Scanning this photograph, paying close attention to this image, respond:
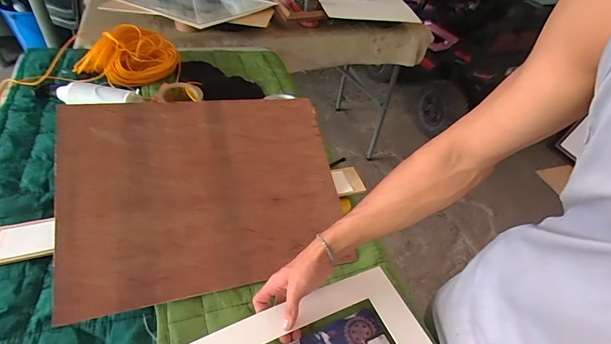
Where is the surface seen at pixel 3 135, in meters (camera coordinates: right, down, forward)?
(-0.621, -0.076, 0.730)

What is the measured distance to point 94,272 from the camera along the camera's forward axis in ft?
1.668

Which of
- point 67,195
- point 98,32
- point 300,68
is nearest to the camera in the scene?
point 67,195

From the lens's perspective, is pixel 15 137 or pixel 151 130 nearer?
pixel 151 130

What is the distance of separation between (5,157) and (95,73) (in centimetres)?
31.5

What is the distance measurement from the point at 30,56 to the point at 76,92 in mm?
294

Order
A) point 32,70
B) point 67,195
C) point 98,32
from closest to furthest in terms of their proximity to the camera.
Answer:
1. point 67,195
2. point 32,70
3. point 98,32

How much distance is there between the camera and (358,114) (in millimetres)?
2271

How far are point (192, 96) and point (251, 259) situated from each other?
45.7 cm

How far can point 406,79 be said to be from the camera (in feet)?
7.975

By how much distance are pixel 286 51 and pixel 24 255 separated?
0.989 metres

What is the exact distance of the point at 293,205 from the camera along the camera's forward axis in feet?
2.105

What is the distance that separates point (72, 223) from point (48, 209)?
147 mm

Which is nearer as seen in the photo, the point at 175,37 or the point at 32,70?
the point at 32,70

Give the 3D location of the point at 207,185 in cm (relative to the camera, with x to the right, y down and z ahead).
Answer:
(-17.0, 2.4, 61.3)

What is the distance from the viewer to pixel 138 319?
51.4cm

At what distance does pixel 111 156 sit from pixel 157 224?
0.144m

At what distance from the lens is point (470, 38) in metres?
1.866

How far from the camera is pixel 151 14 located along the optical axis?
1.126 m

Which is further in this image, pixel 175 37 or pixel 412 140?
pixel 412 140

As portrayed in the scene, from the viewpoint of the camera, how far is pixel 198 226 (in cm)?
57.8

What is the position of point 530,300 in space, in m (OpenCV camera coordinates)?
(0.227, 0.130, 0.355)

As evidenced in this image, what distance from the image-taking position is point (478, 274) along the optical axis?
0.480 metres
